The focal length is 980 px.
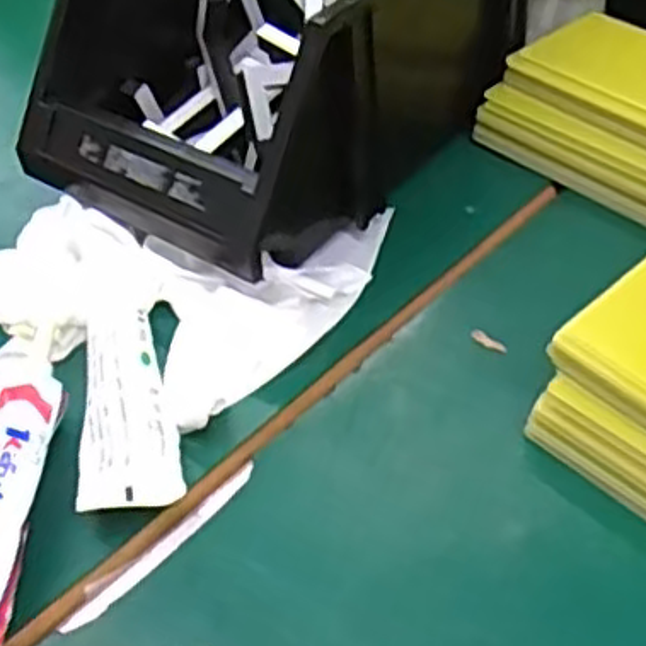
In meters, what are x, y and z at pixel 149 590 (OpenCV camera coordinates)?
(-0.061, 0.094, 0.347)

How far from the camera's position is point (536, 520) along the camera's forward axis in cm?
36.5

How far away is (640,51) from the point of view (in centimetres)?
49.6

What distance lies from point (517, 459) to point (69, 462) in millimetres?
172

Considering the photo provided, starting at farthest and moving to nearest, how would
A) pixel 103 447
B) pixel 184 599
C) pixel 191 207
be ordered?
1. pixel 191 207
2. pixel 103 447
3. pixel 184 599

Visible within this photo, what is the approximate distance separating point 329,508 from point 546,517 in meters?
0.081

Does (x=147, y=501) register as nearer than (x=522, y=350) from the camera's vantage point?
Yes

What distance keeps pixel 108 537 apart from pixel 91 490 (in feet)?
0.063

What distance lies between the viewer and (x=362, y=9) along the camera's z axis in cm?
40.2

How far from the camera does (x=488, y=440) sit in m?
0.389

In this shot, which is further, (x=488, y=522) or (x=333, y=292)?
(x=333, y=292)

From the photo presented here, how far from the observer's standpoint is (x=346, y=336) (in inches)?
16.87

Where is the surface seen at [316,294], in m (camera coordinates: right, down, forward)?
(-0.003, -0.013, 0.440)

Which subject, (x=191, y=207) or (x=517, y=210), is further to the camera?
(x=517, y=210)

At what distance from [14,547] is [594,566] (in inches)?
8.01

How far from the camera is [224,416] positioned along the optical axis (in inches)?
15.66

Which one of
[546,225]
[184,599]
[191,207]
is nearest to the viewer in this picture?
[184,599]

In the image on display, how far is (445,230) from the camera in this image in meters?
0.478

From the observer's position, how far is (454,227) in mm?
480

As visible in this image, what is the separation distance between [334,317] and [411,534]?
11.1cm

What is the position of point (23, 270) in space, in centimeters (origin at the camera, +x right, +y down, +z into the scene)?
(-13.9, -2.4, 45.4)

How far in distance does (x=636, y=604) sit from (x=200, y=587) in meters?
0.152

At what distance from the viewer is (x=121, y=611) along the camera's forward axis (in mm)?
341
